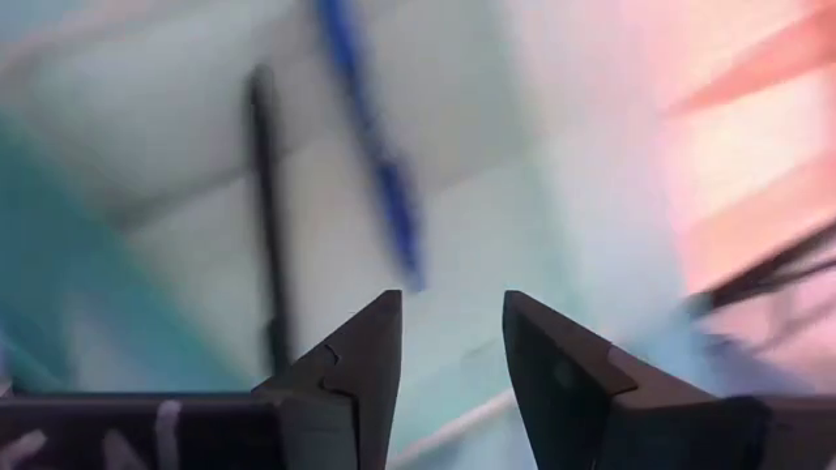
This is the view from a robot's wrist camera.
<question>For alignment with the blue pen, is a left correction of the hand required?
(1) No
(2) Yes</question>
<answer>2</answer>
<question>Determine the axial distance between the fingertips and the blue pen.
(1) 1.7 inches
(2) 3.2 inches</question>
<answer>2</answer>
